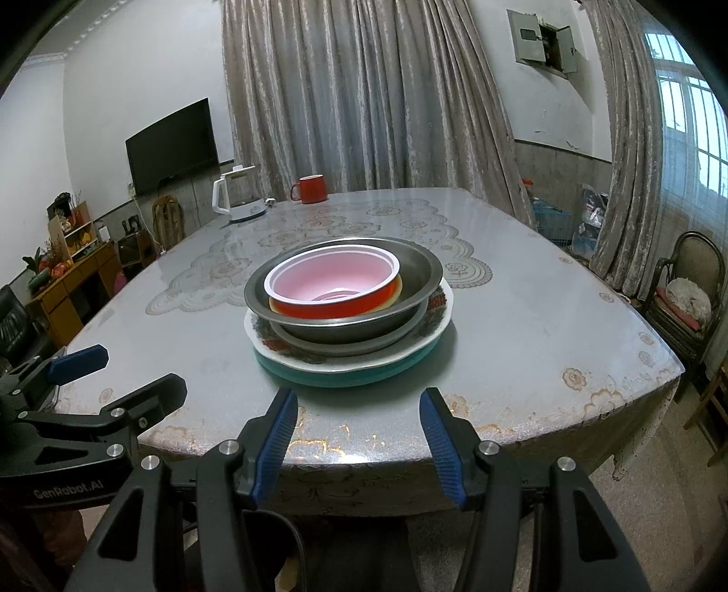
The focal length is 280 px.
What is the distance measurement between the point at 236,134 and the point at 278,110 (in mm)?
362

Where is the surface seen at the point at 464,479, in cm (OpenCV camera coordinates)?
(3.0, 4.5, 6.5)

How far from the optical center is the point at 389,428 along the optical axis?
0.193 meters

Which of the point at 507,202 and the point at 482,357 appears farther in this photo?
the point at 507,202

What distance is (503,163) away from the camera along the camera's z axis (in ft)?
4.857

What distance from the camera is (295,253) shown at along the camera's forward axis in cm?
29.0

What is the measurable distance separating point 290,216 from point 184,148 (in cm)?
194.6

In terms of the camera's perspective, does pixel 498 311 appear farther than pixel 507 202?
No

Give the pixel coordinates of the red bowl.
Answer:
(337, 292)

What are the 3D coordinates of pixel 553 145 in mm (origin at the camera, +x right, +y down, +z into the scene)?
(1721, -1520, 1662)

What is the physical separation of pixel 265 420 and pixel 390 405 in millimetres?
138

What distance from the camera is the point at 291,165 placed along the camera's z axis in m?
1.809

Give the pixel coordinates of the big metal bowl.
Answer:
(419, 269)

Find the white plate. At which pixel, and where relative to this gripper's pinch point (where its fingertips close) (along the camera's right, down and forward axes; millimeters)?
[437, 330], offset (61, -27, 85)

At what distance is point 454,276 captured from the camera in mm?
365

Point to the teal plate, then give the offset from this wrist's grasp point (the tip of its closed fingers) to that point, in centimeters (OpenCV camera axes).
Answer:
(346, 376), offset (-1.0, 0.8, 8.1)

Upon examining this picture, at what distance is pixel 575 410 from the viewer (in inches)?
6.74

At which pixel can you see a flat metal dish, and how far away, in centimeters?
[346, 348], 21.1 centimeters

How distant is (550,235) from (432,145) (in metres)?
1.203

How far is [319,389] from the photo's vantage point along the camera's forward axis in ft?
0.754

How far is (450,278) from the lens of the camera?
36.1 cm

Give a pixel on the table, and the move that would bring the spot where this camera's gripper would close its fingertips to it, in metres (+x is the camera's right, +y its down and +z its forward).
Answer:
[523,328], offset (0.177, -0.025, 0.134)

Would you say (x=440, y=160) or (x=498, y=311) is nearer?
(x=498, y=311)
